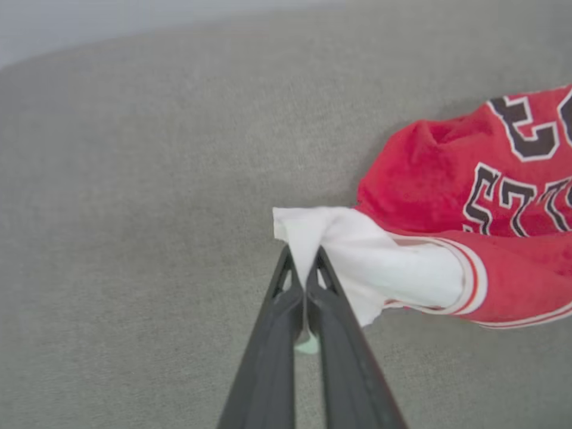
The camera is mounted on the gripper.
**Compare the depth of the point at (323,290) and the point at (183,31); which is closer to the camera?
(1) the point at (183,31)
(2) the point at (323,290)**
2

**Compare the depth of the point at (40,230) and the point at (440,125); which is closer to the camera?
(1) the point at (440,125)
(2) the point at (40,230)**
1

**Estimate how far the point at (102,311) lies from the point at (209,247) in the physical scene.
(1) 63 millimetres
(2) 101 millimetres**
2

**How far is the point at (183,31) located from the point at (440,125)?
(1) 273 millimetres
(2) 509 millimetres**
1

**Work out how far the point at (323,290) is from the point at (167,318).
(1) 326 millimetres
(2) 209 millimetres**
2

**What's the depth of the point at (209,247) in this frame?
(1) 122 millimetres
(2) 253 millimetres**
2

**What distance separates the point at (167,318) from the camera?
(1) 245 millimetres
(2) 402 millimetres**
1

